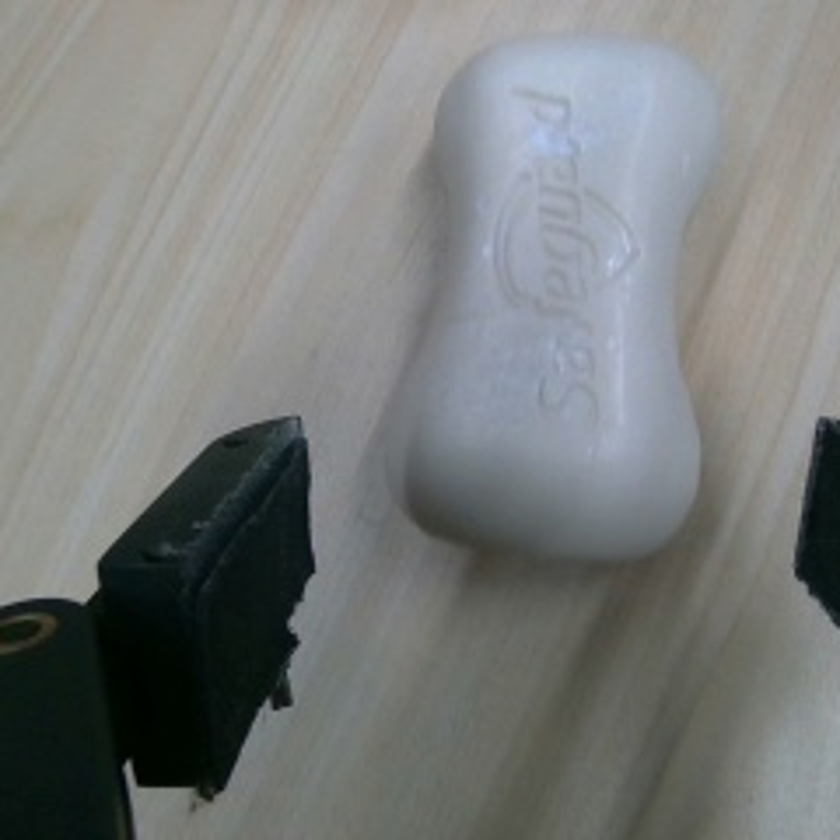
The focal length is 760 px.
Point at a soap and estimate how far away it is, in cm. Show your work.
Location: (561, 292)
Endpoints: (439, 291), (673, 303)
Span in pixels = sqrt((673 - 439)^2 + (303 - 291)^2) = 234 px
Actual span ≈ 3.8 cm
Depth = focal length * actual span / span in pixels = 760 * 3.8 / 234 = 12.3 cm
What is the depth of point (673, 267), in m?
0.124
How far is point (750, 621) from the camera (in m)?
0.133
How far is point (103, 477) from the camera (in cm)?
15.4
